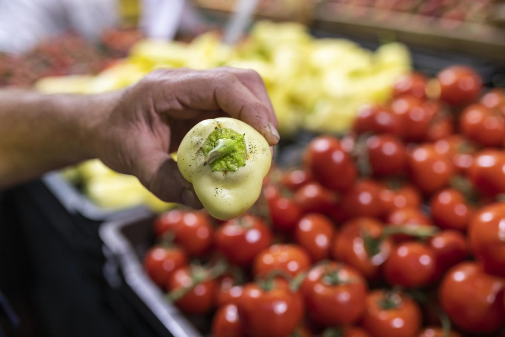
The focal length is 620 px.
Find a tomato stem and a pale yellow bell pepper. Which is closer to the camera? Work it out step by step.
Tomato stem: pixel (396, 230), depth: about 61.5 cm
Pale yellow bell pepper: pixel (224, 165), depth: about 41.4 cm
Compare the depths: 41.4 < 61.5
Closer: pale yellow bell pepper
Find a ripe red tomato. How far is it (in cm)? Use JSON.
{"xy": [334, 294], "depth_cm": 56.4}
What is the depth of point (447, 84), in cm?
84.2
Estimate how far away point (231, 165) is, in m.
0.415
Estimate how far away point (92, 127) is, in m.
0.522
